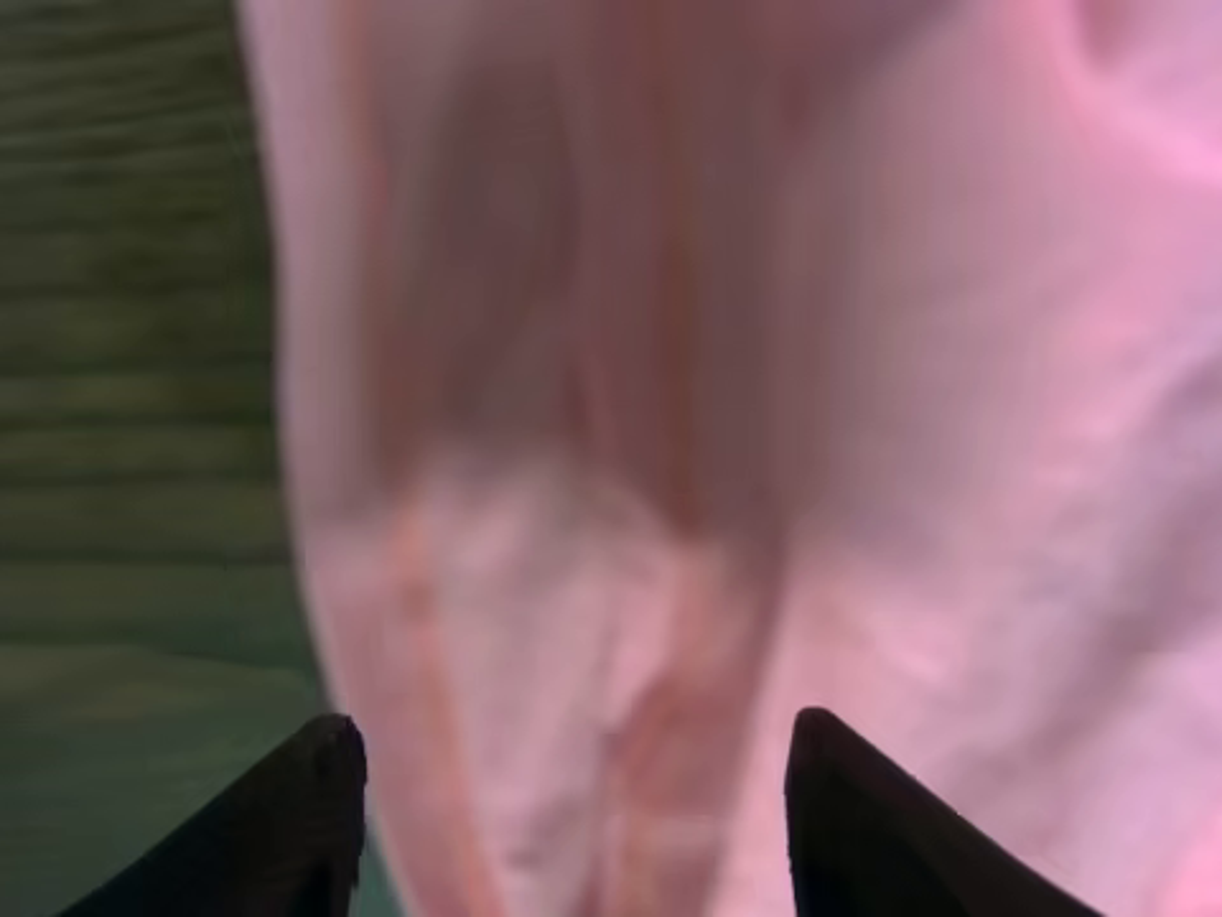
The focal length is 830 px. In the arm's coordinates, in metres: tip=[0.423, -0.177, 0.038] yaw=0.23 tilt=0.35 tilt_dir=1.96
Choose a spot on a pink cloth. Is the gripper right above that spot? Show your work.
Pink cloth: pixel (823, 304)
Where the gripper would land: (566, 637)
Gap right in the picture ≈ 0.039 m
Gap up in the picture ≈ 0.053 m
Picture right, in the arm's axes = (cos(yaw), sin(yaw)) = (cos(0.23), sin(0.23)) = (0.974, 0.228)
Picture up, in the arm's axes = (-sin(yaw), cos(yaw)) = (-0.228, 0.974)
Move = gap right · picture right + gap up · picture up = 0.039 · (0.974, 0.228) + 0.053 · (-0.228, 0.974) = (0.026, 0.061) m
Goal = tip + move = (0.423, -0.177) + (0.026, 0.061) = (0.449, -0.116) m
Length of the move = √(0.026² + 0.061²) = 0.066 m
Lined up (within 0.02 m)? 0.066 ≥ 0.02, so no
